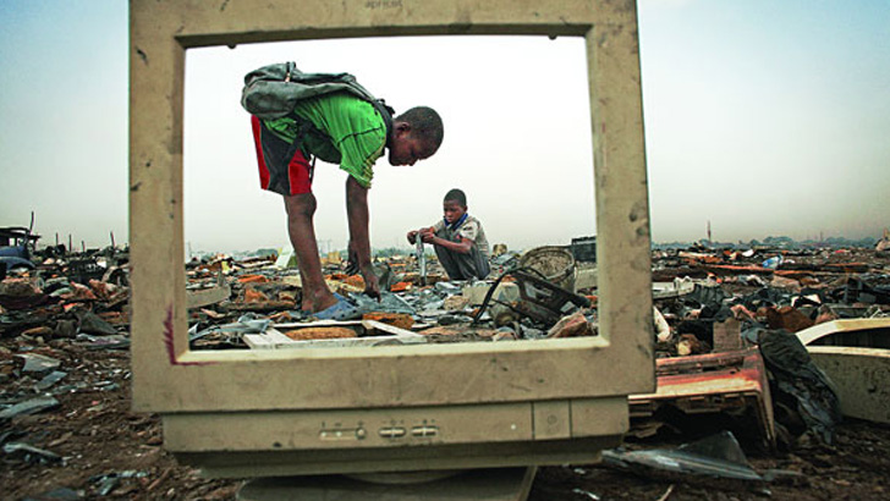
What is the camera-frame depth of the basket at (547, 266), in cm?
283.4
